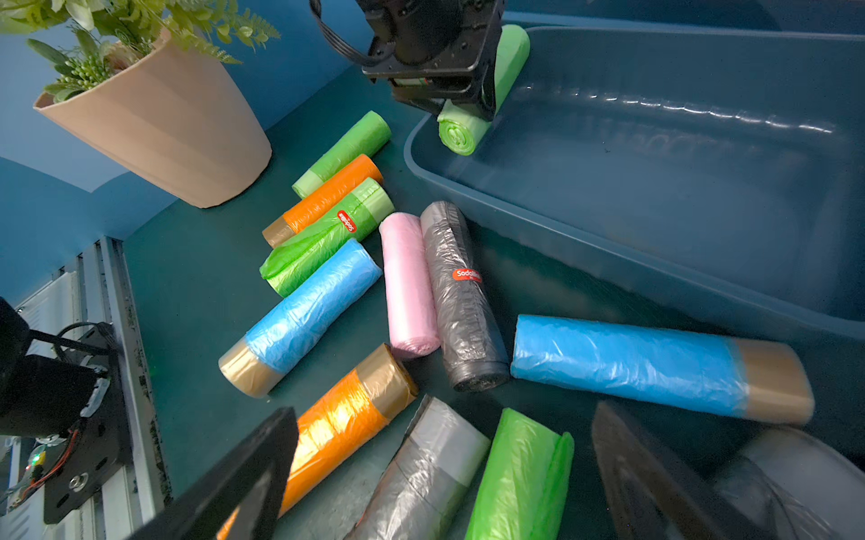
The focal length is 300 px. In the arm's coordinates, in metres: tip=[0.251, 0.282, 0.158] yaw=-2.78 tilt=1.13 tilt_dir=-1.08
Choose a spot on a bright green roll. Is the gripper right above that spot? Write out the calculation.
Bright green roll: at (519, 472)
Where the gripper would land: (486, 469)
Offset right in the image: about 0.019 m
Offset up in the image: about -0.002 m
Image right, in the arm's axes = (cos(yaw), sin(yaw)) = (cos(-2.78), sin(-2.78)) = (-0.935, -0.354)
Image up, in the arm's axes = (-sin(yaw), cos(yaw)) = (0.354, -0.935)
Move = offset right * image right + offset up * image up = 0.019 * (-0.935, -0.354) + (-0.002) * (0.354, -0.935) = (-0.018, -0.005) m
Goal = tip + move = (0.251, 0.282) + (-0.018, -0.005) = (0.233, 0.277) m
Distance to move = sqrt((-0.018)^2 + (-0.005)^2) = 0.019 m
Lined up (within 0.02 m)? 0.019 < 0.02, so yes
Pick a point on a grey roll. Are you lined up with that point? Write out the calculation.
Grey roll: at (421, 472)
Where the gripper would land: (486, 469)
Offset right in the image: about -0.038 m
Offset up in the image: about -0.002 m
Image right, in the arm's axes = (cos(yaw), sin(yaw)) = (cos(-2.78), sin(-2.78)) = (-0.935, -0.354)
Image up, in the arm's axes = (-sin(yaw), cos(yaw)) = (0.354, -0.935)
Move = offset right * image right + offset up * image up = -0.038 * (-0.935, -0.354) + (-0.002) * (0.354, -0.935) = (0.035, 0.015) m
Goal = tip + move = (0.251, 0.282) + (0.035, 0.015) = (0.286, 0.297) m
Distance to move = sqrt(0.035^2 + 0.015^2) = 0.038 m
Lined up (within 0.02 m)? 0.038 >= 0.02, so no
